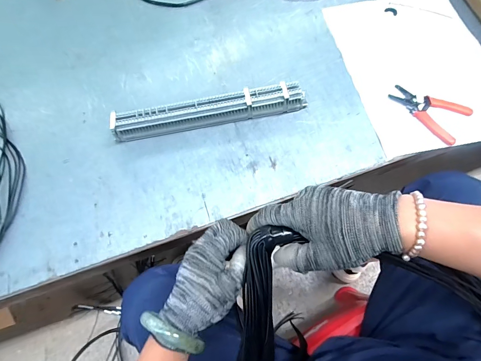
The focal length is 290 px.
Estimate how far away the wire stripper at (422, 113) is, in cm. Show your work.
Endpoints: (388, 98), (450, 134)
Real span ≈ 14.3 cm
Span in the image = sqrt((450 - 388)^2 + (134 - 98)^2) = 72 px
Distance = focal length * real span / span in the image = 290 * 14.3 / 72 = 57.6 cm
